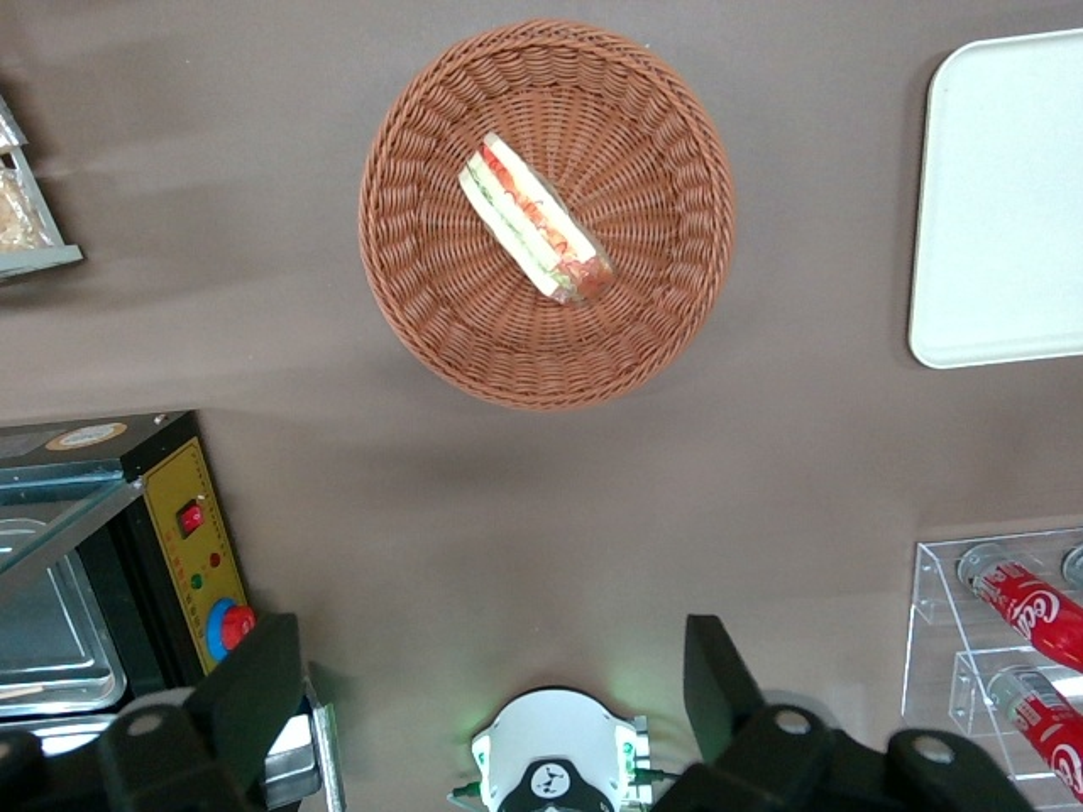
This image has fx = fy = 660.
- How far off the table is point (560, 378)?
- Its height is 3.7 centimeters.
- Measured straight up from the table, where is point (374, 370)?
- Its height is 0.0 centimeters.
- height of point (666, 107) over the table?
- Its height is 5.0 centimeters.
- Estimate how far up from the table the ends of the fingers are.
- The drop is 45.2 centimeters.
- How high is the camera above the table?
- It's 58.8 centimeters up.
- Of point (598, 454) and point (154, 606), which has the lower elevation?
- Point (598, 454) is lower.
